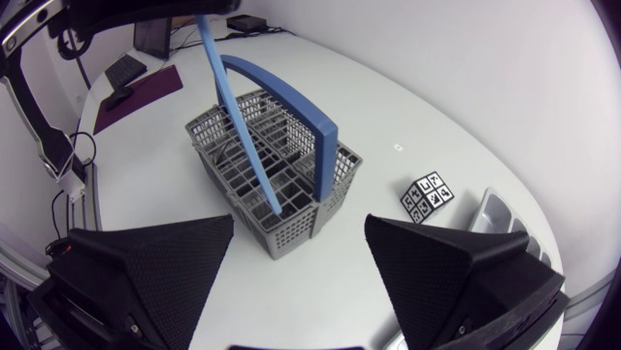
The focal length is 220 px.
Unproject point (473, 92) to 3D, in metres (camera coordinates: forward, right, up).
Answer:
(0.457, 0.480, 0.199)

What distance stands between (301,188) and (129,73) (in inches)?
36.71

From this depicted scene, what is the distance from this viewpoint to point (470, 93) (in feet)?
1.531

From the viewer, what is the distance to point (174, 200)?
34.8cm

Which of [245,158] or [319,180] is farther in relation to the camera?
[245,158]

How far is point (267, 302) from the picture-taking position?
25.6cm

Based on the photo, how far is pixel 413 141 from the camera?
0.468m

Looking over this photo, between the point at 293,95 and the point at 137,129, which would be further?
the point at 137,129

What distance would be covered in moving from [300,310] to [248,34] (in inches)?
41.49

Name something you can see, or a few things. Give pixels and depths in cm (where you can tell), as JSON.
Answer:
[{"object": "grey basket", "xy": [325, 194], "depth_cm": 22.0}, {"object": "thin blue utensil", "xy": [236, 119]}]

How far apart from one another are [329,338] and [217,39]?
112.0 cm

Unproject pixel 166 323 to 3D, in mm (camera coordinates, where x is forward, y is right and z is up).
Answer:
(44, -41, -48)

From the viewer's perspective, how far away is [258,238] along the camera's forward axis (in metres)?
0.277

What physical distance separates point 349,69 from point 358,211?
51.3 cm

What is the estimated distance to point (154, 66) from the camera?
72.0cm

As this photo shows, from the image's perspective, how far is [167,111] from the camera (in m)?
0.515

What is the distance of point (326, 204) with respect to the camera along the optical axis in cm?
24.7

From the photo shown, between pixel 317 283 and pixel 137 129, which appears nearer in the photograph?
pixel 317 283
